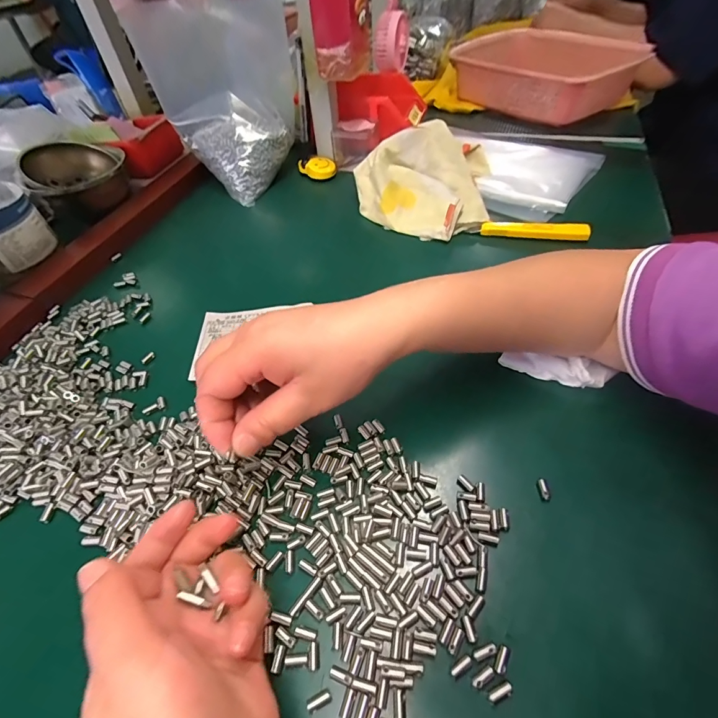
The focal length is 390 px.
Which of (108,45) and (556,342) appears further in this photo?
(108,45)

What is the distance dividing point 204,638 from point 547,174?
0.57 meters

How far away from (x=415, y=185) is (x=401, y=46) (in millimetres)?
319

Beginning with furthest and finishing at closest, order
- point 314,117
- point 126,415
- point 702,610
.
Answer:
point 314,117 > point 126,415 > point 702,610

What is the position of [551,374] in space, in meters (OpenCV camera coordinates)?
(0.156, 0.013, 0.311)

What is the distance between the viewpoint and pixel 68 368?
356 mm

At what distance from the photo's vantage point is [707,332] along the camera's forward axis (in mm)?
221

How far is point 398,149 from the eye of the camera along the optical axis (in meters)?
0.48

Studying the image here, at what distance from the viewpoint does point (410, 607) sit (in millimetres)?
220

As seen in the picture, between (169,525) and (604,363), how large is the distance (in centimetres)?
32.4

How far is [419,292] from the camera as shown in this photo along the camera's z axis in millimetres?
230

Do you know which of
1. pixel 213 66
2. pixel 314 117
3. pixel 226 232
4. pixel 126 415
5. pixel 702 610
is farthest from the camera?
pixel 226 232

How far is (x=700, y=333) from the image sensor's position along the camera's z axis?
224 millimetres

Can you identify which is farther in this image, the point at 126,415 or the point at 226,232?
the point at 226,232

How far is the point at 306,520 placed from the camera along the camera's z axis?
0.26 meters

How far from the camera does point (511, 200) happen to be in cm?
48.0

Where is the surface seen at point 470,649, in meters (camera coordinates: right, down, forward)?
(0.060, 0.157, 0.207)

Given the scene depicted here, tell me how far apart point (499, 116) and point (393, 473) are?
0.66 m

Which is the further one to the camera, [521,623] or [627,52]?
[627,52]

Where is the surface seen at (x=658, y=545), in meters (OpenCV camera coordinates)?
(0.183, 0.114, 0.234)

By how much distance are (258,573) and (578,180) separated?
0.55 meters

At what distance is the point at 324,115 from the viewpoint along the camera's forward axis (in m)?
0.54

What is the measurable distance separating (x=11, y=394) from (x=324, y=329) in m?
0.29
